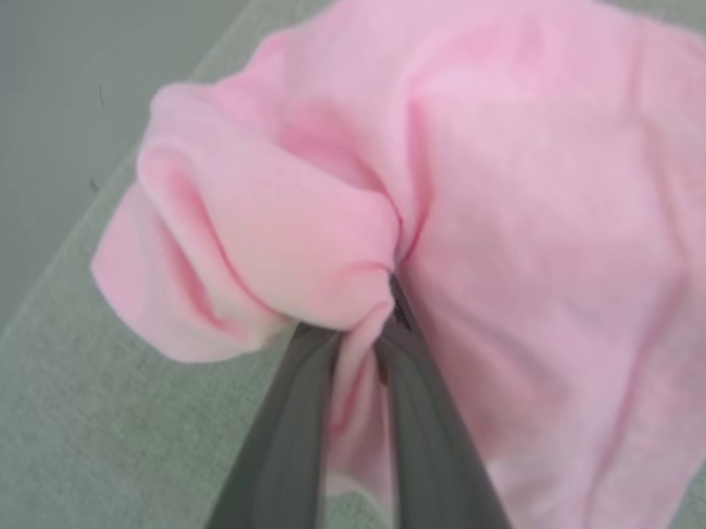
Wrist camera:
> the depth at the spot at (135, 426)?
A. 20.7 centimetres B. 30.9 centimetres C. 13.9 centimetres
C. 13.9 centimetres
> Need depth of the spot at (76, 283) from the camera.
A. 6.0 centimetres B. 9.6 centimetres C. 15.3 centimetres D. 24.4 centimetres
C. 15.3 centimetres
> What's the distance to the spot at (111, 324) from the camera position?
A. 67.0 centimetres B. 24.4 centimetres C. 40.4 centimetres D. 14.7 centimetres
D. 14.7 centimetres
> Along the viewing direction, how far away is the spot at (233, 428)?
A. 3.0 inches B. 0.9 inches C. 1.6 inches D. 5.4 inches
D. 5.4 inches
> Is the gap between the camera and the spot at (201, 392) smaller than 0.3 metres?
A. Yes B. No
A. Yes
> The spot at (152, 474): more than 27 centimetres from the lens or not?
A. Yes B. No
B. No
